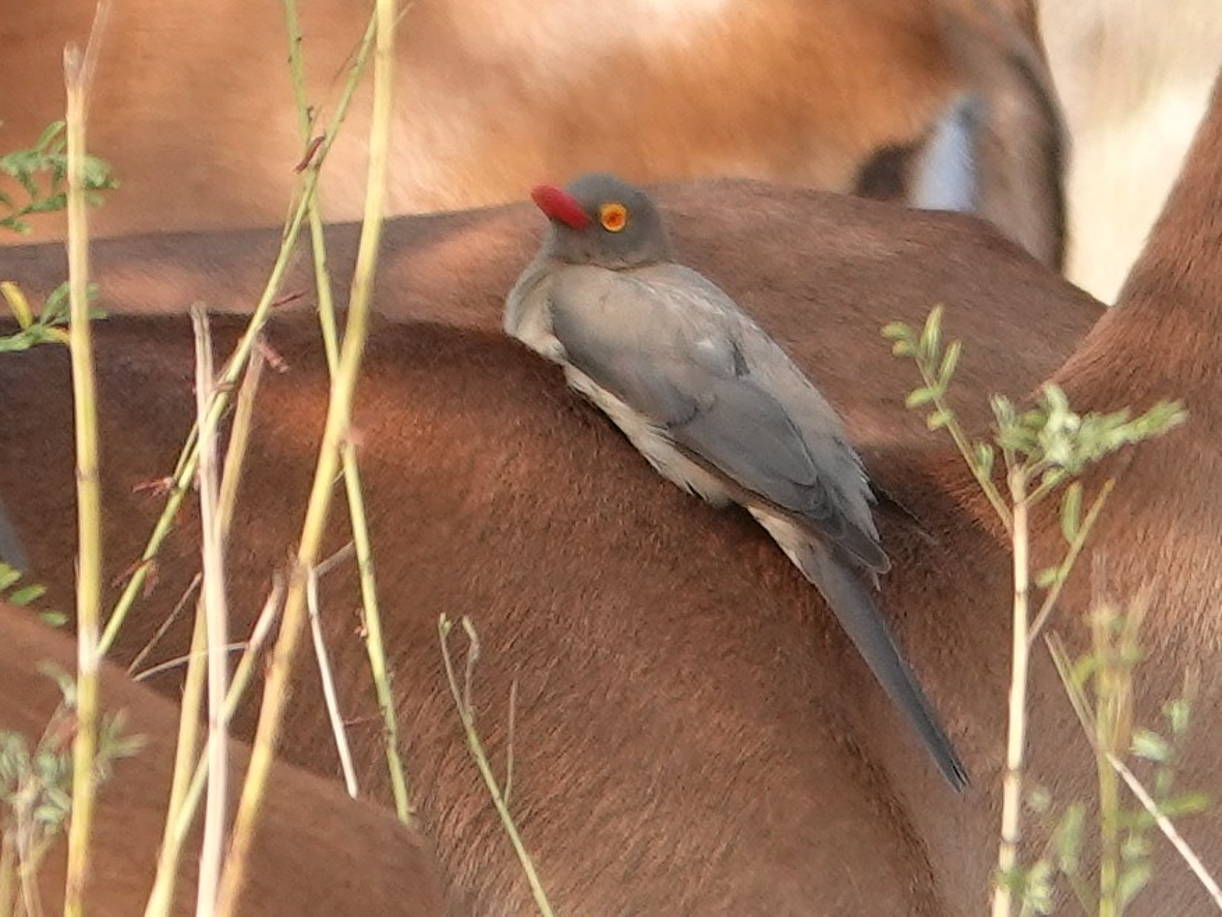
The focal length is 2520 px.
what depth is the bird at
Roughly is fine.
Answer: That's 74 cm.
Please tell me the depth of the twig located at [1017, 697] as seen from the camera. Roughly is fine.
Answer: It's about 53 cm away.
I need to know if the surface at [478, 531] is closer than 32 cm to the camera. (Y/N)
Answer: N
Depth of the surface at [578, 367] from the viewer? Roughly is fine.
Answer: Around 77 cm.
